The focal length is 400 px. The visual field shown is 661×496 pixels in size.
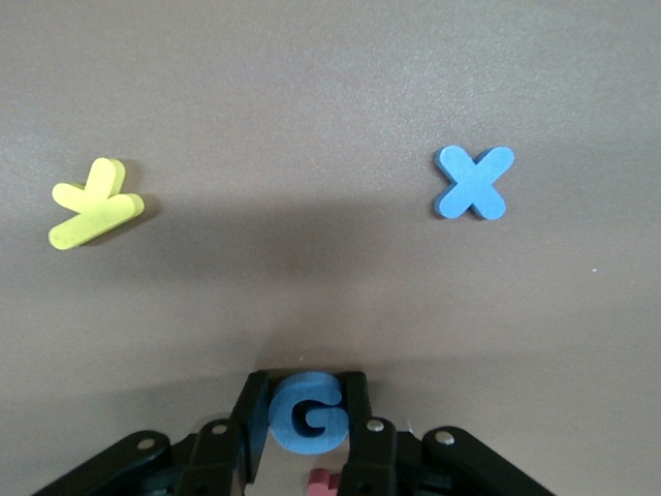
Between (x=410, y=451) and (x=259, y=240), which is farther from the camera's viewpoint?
(x=259, y=240)

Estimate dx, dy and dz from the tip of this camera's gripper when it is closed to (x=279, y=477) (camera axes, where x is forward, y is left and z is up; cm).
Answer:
(0.0, 1.1, -3.5)

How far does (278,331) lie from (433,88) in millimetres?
103

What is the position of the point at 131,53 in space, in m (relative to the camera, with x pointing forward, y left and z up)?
(0.135, 0.068, 0.067)

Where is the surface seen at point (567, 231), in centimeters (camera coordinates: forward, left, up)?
(14.2, -8.4, 0.6)

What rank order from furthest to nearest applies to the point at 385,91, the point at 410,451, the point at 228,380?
the point at 228,380, the point at 385,91, the point at 410,451

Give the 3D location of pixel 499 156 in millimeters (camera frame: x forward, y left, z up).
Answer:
(131, -55, 31)

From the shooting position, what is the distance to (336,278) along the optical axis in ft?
0.484

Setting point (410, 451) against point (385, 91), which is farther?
point (385, 91)

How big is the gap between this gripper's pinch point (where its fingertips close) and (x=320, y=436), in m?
0.020

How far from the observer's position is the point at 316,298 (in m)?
0.149

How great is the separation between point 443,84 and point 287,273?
0.085 meters

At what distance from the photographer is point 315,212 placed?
143mm

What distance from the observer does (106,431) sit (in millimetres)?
162

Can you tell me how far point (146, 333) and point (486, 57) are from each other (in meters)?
0.158

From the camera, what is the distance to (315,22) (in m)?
0.131

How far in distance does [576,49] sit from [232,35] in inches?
4.49

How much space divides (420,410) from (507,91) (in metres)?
0.121

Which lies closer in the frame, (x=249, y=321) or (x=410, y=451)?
(x=410, y=451)

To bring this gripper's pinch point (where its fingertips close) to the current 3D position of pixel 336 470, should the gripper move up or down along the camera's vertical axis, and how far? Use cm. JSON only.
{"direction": "down", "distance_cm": 3.1}

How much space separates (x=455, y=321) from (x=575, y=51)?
10.0cm

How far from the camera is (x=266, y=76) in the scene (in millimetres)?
135

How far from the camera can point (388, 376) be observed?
154 millimetres

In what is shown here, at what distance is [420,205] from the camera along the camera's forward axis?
0.464 ft

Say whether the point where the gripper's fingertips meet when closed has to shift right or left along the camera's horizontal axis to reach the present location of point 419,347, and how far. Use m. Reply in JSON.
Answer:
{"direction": "right", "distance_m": 0.044}

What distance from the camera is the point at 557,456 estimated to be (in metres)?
0.159

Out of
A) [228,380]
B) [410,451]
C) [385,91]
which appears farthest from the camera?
[228,380]
